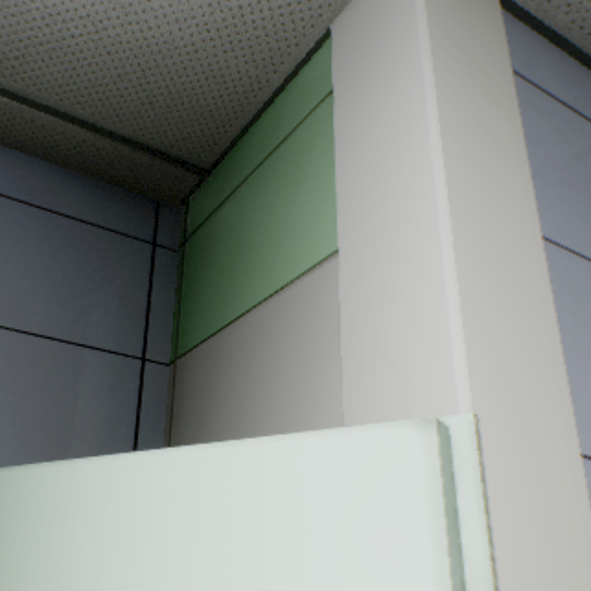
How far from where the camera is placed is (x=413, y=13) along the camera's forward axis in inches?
56.3

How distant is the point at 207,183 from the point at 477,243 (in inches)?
52.6

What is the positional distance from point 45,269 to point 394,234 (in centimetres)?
129

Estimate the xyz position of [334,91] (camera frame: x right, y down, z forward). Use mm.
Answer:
(84, -519, 1623)

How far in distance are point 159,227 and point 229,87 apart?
2.20 ft

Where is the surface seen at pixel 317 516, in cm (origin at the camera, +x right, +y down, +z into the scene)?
(3, 30, 78)

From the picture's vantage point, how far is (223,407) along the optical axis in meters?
1.71

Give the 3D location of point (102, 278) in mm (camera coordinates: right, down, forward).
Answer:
(-720, -58, 2105)

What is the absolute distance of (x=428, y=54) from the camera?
53.4 inches

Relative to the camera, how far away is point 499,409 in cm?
104

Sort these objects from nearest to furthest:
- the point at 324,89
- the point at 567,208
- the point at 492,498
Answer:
the point at 492,498 → the point at 567,208 → the point at 324,89

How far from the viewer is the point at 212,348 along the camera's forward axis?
6.16 ft

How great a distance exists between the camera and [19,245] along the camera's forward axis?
1.96 meters

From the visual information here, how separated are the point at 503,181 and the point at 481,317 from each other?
1.22ft

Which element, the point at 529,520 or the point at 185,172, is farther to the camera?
the point at 185,172

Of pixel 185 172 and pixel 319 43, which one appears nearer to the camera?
pixel 319 43

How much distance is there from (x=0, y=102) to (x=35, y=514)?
4.72 feet

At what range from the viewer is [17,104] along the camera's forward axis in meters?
1.92

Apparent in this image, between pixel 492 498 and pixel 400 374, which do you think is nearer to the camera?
pixel 492 498

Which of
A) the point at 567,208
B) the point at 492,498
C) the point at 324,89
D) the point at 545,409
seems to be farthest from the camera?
the point at 324,89

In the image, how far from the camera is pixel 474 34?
1.52m

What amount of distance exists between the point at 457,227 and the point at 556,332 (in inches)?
11.7

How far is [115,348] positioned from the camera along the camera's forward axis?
6.65 ft
